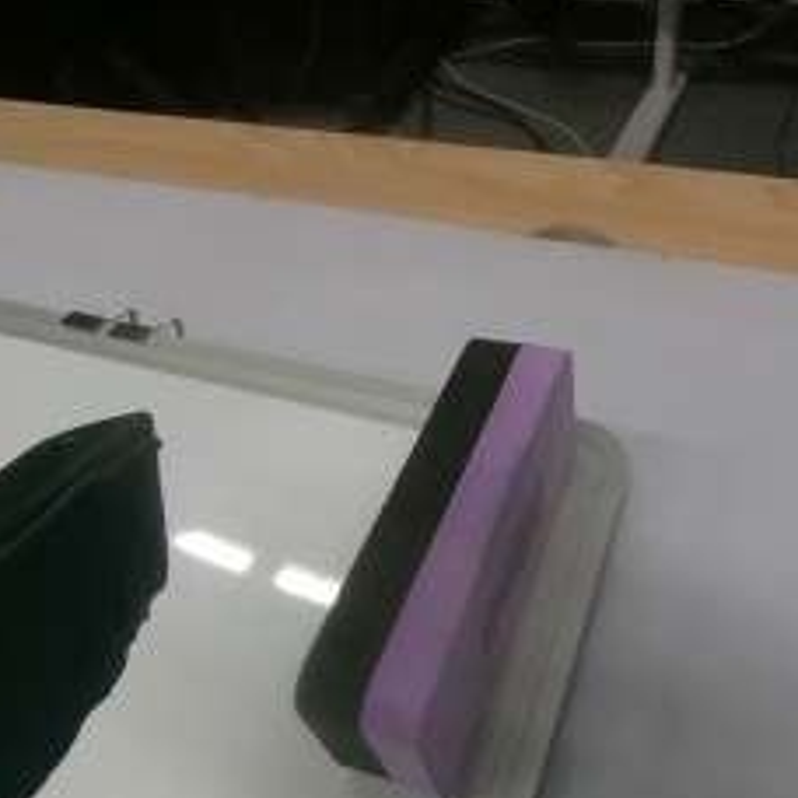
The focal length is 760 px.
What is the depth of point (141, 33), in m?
1.512
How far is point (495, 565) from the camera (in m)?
0.172
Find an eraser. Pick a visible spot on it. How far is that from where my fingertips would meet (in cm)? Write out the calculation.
Where the fingertips would meet: at (510, 446), depth ~ 11.2 cm
Eraser: at (453, 568), depth ~ 16.2 cm
Ahead = object depth - fingertip depth = 16.2 - 11.2 = 5.0 cm
Right of the fingertips ~ -0.8 cm
Down from the fingertips ~ 2.9 cm
Total distance = sqrt(ahead**2 + right**2 + down**2) = sqrt(5.0**2 + (-0.8)**2 + 2.9**2) = 5.8 cm
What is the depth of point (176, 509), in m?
0.246
